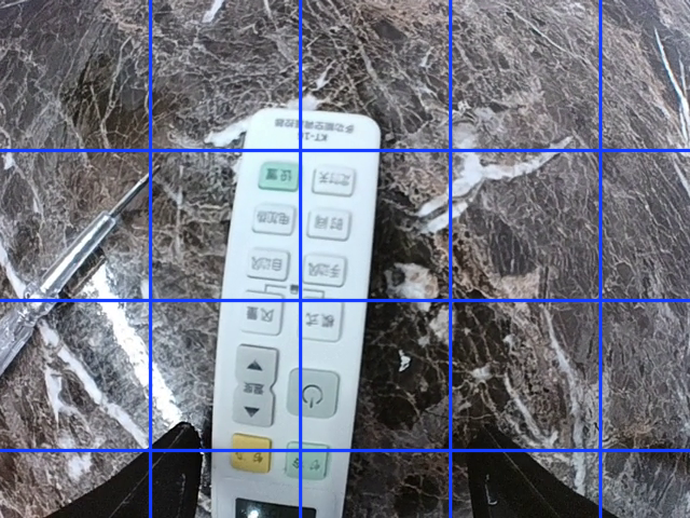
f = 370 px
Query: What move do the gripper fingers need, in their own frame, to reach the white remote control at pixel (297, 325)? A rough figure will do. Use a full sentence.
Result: The hand-frame displacement from the fingertips to the white remote control at pixel (297, 325) is 1 cm left, 4 cm up and 1 cm forward.
